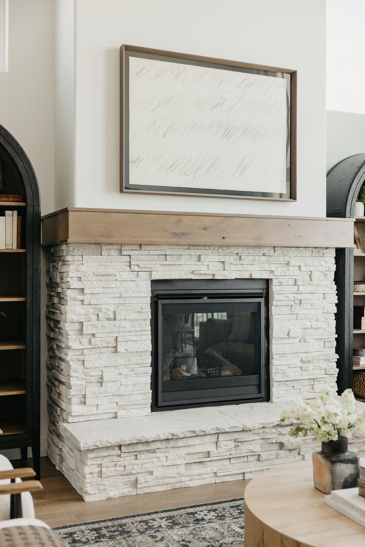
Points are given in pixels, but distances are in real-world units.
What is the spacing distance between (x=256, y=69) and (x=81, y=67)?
1162 millimetres

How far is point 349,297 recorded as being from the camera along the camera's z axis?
13.7 feet

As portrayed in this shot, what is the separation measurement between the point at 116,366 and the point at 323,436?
5.15 feet

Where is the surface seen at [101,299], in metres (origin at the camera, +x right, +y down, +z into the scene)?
(-0.49, 0.15, 3.39)

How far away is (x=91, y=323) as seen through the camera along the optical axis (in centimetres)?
337

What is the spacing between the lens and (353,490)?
213 centimetres

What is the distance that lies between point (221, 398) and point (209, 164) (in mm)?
1529

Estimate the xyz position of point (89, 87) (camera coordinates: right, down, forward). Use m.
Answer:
(-0.55, -1.09, 3.31)

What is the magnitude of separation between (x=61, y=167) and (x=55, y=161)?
0.21 metres

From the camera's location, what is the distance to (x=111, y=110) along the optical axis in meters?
3.37

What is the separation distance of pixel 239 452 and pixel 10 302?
5.74ft

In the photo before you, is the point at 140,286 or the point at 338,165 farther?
the point at 338,165

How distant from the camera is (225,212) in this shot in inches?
143

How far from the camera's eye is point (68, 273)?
10.9 feet

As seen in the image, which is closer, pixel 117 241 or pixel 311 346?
pixel 117 241

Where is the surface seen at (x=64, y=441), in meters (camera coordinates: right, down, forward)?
(-0.71, 1.00, 3.37)

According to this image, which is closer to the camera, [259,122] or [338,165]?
[259,122]

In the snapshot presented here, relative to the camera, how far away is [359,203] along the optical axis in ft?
14.4

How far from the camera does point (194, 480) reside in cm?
324

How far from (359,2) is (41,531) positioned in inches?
166

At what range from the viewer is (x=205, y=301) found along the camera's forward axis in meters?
3.70
